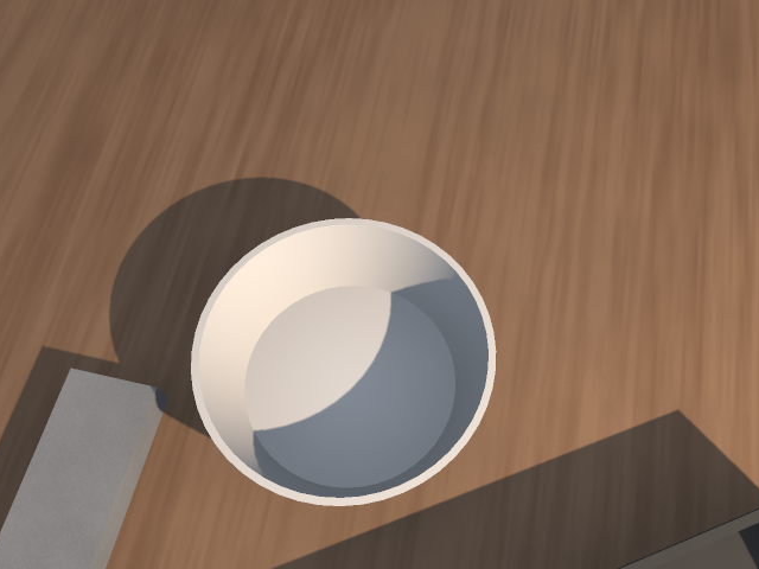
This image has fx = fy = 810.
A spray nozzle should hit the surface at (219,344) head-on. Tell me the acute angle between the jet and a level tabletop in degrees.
15 deg
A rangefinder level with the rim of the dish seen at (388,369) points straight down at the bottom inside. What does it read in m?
0.03m
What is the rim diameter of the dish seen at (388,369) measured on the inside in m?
0.10m
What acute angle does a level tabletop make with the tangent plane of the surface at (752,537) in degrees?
0 deg
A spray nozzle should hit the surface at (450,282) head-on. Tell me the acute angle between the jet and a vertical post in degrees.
75 deg
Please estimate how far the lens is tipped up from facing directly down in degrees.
24 deg
